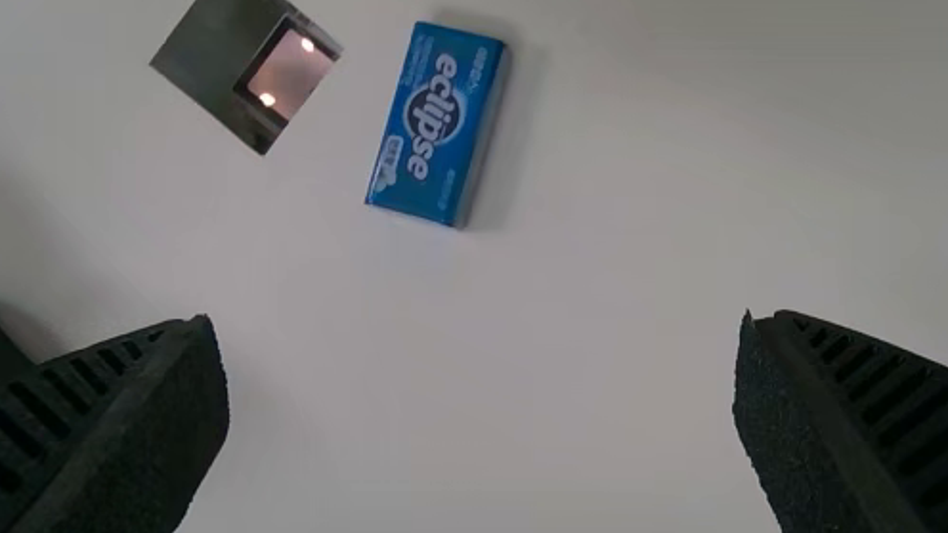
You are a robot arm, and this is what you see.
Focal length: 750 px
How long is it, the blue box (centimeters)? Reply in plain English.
Probably 7.3cm.
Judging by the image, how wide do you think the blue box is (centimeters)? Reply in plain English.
That'd be about 3.9cm.
